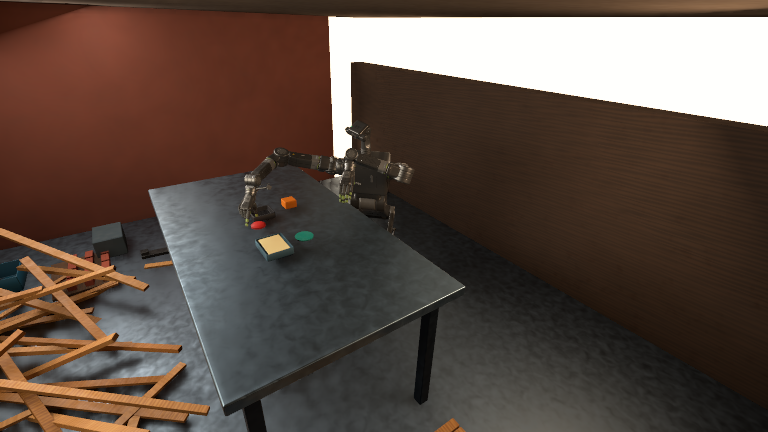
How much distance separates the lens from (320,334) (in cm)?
136.7

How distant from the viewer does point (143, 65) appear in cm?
333.8

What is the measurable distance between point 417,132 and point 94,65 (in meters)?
2.976

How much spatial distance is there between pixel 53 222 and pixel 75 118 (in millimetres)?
1007

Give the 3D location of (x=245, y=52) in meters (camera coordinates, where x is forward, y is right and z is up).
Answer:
(3.783, -1.433, 1.692)

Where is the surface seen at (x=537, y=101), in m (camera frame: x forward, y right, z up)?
(2.716, 1.140, 0.850)

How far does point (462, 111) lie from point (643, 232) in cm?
172.8

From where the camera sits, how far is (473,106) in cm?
321.3

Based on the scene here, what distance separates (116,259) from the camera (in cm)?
318.2

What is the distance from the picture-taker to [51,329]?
244.9cm

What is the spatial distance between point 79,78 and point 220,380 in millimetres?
3311

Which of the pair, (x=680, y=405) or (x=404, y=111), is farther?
(x=404, y=111)

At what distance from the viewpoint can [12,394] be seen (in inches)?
78.01

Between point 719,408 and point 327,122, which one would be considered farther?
point 327,122

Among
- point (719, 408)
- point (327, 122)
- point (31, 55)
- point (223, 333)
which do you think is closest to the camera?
point (223, 333)

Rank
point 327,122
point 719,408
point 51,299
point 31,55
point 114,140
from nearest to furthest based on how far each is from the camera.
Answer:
point 719,408
point 51,299
point 31,55
point 114,140
point 327,122

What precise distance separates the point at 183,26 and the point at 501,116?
300.8 centimetres

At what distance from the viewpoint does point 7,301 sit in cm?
218.9

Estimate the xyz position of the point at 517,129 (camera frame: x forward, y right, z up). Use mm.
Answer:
(2912, 1063, 689)

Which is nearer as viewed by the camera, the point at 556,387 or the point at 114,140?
the point at 556,387

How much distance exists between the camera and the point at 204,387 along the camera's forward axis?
6.860ft

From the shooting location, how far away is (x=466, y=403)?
2.044 metres

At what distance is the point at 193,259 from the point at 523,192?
2.448 metres
